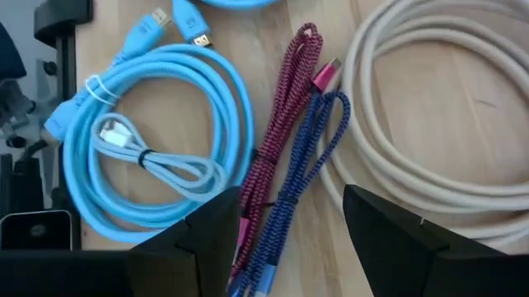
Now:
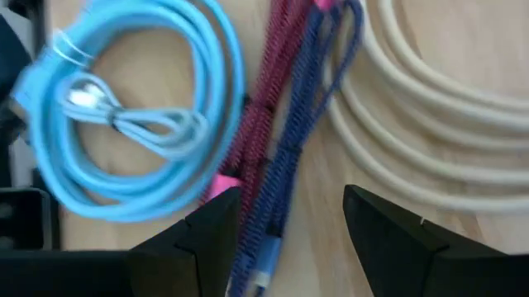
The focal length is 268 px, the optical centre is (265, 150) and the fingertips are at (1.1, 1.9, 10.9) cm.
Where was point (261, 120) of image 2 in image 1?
[266, 172]
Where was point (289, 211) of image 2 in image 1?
[285, 245]
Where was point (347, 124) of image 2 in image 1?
[334, 185]
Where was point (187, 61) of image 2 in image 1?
[204, 112]
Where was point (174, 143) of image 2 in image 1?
[198, 187]
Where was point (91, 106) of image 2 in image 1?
[120, 145]
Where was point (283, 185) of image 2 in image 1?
[281, 226]
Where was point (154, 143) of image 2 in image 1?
[180, 186]
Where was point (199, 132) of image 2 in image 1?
[219, 181]
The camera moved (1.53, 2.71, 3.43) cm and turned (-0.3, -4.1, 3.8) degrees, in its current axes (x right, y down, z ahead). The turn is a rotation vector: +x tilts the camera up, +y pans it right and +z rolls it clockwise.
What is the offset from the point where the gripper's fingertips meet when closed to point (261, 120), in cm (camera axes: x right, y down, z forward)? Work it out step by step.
In image 1: (266, 172)
Lens distortion: small
Without the rotation = (266, 172) rotated by (0.3, 4.1, -3.8) degrees = (287, 170)
Shift in y = 170 − 120 = 50 px
Pixels from centre = 170 − 150 = 20 px
Depth = (focal length × move down − pixels from centre × move ahead) / shift = (268 × 2.71 − 20 × 3.43) / 50 = (726.28 − 68.6) / 50 = 657.68 / 50 = 13.2 cm
Right of the camera = (x − centre x) × depth / focal length = (261 − 265) × 13.2 / 268 = -0.2 cm
Down from the camera = (y − centre y) × depth / focal length = (120 − 150) × 13.2 / 268 = -1.5 cm
Offset = (right, down, depth) − fingertips = (-0.2, -1.5, 13.2) − (1.1, 1.9, 10.9) = (-1.3, -3.4, 2.3) cm
Is that point where the fingertips would close? no
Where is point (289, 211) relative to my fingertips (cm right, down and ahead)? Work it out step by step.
In image 1: (285, 245)
Lens distortion: small
Without the rotation = (285, 245) rotated by (0.3, 4.1, -3.8) degrees = (311, 242)
Shift in y = 242 − 211 = 31 px
Pixels from centre = 242 − 150 = 92 px
Depth = (focal length × move down − pixels from centre × move ahead) / shift = (268 × 2.71 − 92 × 3.43) / 31 = (726.28 − 315.56) / 31 = 410.72 / 31 = 13.2 cm
Right of the camera = (x − centre x) × depth / focal length = (289 − 265) × 13.2 / 268 = 1.2 cm
Down from the camera = (y − centre y) × depth / focal length = (211 − 150) × 13.2 / 268 = 3.0 cm
Offset = (right, down, depth) − fingertips = (1.2, 3.0, 13.2) − (1.1, 1.9, 10.9) = (0.1, 1.1, 2.3) cm
Is that point where the fingertips would close? no
